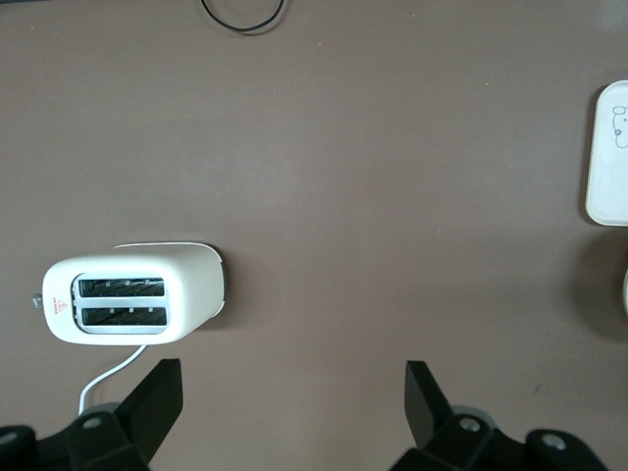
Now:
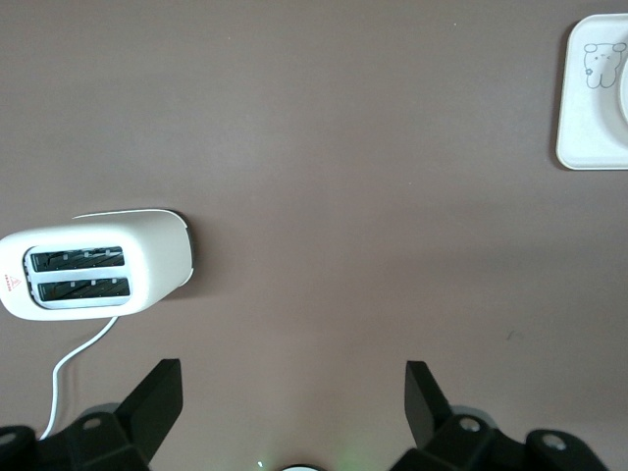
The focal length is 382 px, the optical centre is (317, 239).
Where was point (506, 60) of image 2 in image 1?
[536, 118]
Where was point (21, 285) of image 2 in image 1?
[66, 308]
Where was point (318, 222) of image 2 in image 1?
[347, 263]
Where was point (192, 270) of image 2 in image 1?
[223, 303]
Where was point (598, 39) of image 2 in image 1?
[626, 102]
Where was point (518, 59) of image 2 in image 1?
[547, 118]
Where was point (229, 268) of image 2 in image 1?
[258, 303]
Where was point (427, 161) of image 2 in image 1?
[456, 210]
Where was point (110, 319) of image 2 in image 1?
[140, 346]
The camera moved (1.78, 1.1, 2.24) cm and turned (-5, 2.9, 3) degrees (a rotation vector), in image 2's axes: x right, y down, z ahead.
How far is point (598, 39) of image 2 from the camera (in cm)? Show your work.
Match in image 1: (626, 102)
Lens distortion: small
Corrected for the turn = (626, 102) rotated by (5, -2.9, -3) degrees = (598, 54)
Shift in y = 54 - 39 = 15 px
Pixels from centre = 54 - 239 = -185 px
Depth = (focal length * move down - pixels from centre * move ahead) / shift = (382 * 1.1 - (-185) * 2.24) / 15 = (420.2 - (-414.4)) / 15 = 834.6 / 15 = 55.6 cm
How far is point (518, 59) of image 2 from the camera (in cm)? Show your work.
Match in image 1: (547, 118)
Lens distortion: small
Corrected for the turn = (547, 118) rotated by (5, -2.9, -3) degrees = (521, 73)
Shift in y = 73 - 59 = 14 px
Pixels from centre = 73 - 239 = -166 px
Depth = (focal length * move down - pixels from centre * move ahead) / shift = (382 * 1.1 - (-166) * 2.24) / 14 = (420.2 - (-371.84)) / 14 = 792.04 / 14 = 56.6 cm
